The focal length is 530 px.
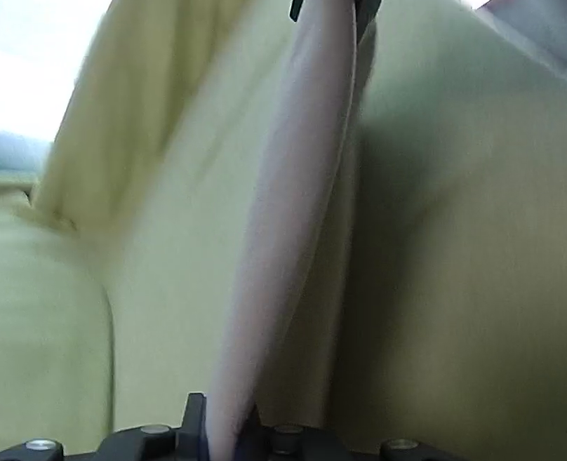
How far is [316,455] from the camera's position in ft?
0.302

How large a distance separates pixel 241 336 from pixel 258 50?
47.0cm

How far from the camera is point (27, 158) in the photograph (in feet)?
2.889

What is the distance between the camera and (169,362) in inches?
17.75

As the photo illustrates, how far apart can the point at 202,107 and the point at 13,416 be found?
0.437 meters

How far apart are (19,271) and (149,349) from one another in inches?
12.02

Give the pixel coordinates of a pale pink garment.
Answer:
(292, 183)

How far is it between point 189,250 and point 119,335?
0.212m

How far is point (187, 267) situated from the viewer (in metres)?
0.495

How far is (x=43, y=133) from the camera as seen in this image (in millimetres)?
884

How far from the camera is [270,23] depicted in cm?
53.7

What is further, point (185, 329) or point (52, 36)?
point (52, 36)

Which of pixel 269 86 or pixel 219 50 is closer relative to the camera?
pixel 269 86

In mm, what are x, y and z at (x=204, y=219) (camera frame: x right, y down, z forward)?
(-74, -11, 495)

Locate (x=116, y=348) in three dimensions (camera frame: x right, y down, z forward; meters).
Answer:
(-0.209, 0.146, 0.631)

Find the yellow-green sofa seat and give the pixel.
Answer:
(516, 267)

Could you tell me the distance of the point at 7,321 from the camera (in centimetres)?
59.1

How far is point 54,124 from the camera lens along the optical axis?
876mm
